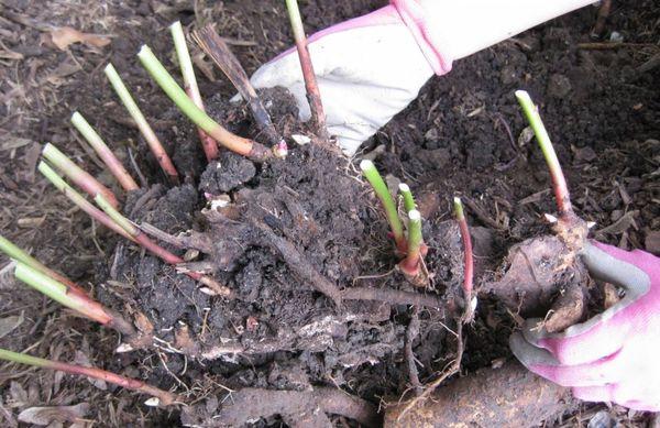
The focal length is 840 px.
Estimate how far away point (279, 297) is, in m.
0.588
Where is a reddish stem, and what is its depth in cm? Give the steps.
Position in the image: (116, 381)
Edges: (50, 362), (176, 398)
Apparent span = √((176 − 50)² + (398 − 362)²) = 131 px
Actual span ≈ 9.4 cm
Depth = focal length × actual span ÷ apparent span = 840 × 9.4 ÷ 131 = 60.3 cm
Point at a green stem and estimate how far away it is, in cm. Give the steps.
Position in the image: (547, 152)
Edges: (523, 90), (569, 212)
Apparent span = √((569 − 523)² + (212 − 90)²) = 130 px
Actual span ≈ 8.7 cm
Depth = focal length × actual span ÷ apparent span = 840 × 8.7 ÷ 130 = 56.2 cm
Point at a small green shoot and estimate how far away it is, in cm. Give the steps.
Position in the image: (142, 123)
Edges: (107, 65), (177, 183)
Apparent span = √((177 − 107)² + (183 − 65)²) = 137 px
Actual span ≈ 10.3 cm
Depth = focal length × actual span ÷ apparent span = 840 × 10.3 ÷ 137 = 63.2 cm
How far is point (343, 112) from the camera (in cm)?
75.5
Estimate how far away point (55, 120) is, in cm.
79.7
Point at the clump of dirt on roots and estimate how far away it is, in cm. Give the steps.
Position in the image: (281, 266)
Edges: (125, 204), (442, 332)
Apparent span = √((442 − 125)² + (332 − 204)²) = 342 px
Actual span ≈ 24.4 cm
Depth = focal length × actual span ÷ apparent span = 840 × 24.4 ÷ 342 = 59.9 cm
